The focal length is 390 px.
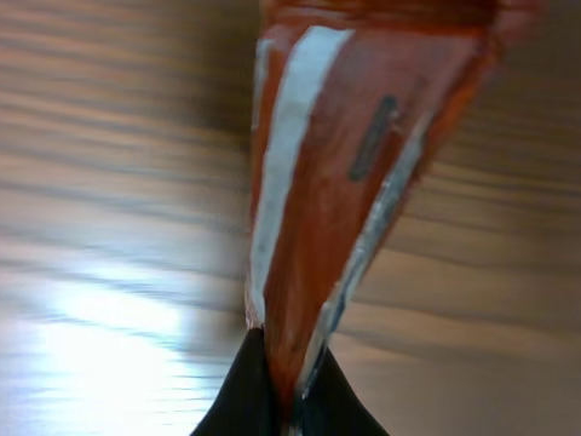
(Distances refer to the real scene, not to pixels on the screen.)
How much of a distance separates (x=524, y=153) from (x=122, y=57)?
15.9 centimetres

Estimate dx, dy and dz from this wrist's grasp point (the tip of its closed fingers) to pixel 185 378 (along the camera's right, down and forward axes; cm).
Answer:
(-3.8, 3.0, 6.2)

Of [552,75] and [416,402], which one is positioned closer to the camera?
[552,75]

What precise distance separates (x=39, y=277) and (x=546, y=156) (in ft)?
0.67

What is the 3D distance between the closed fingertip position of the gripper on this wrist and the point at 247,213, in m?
0.06

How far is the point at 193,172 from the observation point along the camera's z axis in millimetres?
138

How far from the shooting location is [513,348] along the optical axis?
0.19 meters

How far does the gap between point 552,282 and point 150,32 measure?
0.20 metres

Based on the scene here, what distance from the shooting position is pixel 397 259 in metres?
0.17

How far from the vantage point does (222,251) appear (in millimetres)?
147

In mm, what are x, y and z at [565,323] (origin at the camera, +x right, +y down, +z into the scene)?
(132, 51, 193)

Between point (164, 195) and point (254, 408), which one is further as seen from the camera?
point (164, 195)

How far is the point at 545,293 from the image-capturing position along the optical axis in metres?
0.19

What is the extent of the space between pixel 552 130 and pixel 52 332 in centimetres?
21.3

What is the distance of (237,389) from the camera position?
6.4 cm

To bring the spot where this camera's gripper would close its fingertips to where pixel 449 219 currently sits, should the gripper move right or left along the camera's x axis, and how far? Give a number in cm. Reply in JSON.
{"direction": "right", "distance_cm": 7.0}

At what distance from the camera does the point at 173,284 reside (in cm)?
14.6

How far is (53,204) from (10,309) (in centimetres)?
4.2

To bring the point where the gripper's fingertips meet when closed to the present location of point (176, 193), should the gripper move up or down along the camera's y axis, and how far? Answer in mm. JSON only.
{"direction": "up", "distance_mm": 43}

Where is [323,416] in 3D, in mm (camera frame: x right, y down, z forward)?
(5, 30, 60)

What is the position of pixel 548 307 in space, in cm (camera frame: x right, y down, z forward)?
(12.1, 4.2, 18.8)

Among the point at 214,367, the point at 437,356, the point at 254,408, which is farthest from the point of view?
the point at 437,356

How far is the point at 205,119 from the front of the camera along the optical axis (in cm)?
13.5

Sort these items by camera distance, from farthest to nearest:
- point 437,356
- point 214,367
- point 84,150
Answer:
point 437,356, point 214,367, point 84,150

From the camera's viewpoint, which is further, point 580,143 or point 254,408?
point 580,143

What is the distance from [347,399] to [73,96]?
122mm

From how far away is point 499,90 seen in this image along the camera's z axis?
157mm
